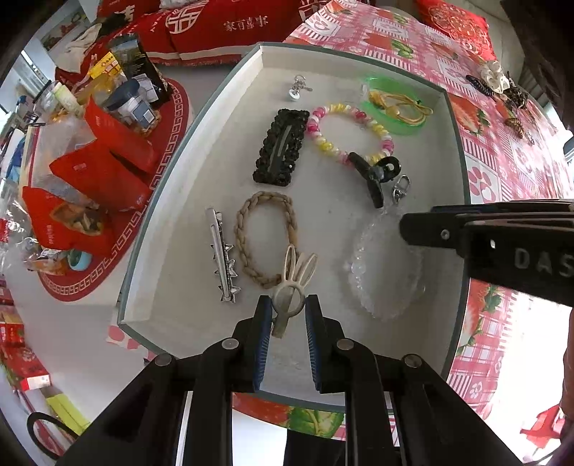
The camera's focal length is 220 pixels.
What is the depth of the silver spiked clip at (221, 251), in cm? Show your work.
Physical size ≈ 6.3 cm
Opposite edges: (214, 209), (231, 302)
Size in pixels = √((231 - 214)² + (302 - 209)²) = 95 px
Distance from the camera = focal length · physical size / size in pixels = 220 · 6.3 / 95 = 14.6 cm
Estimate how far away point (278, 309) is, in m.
0.126
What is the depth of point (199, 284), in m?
0.139
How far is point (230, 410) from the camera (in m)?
0.050
